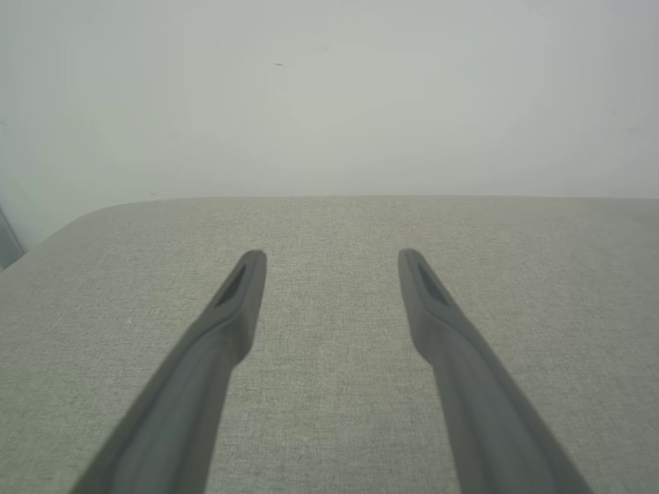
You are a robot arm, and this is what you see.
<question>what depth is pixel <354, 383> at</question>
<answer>It's 0.221 meters away.</answer>
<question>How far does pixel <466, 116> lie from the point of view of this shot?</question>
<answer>Around 0.569 meters.</answer>
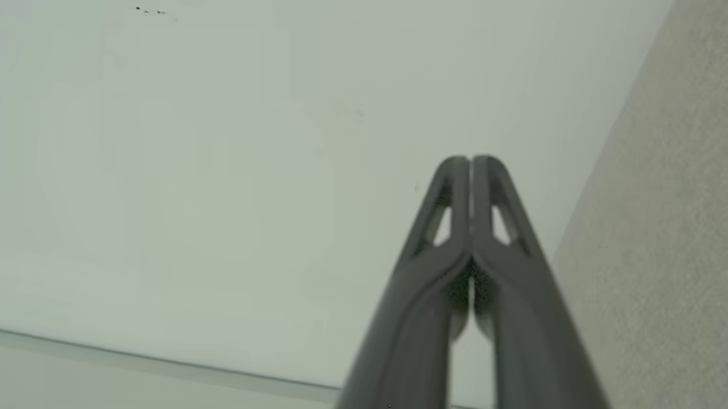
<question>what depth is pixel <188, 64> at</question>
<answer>It's 0.695 meters away.</answer>
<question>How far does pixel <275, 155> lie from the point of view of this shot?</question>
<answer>Around 0.771 meters.</answer>
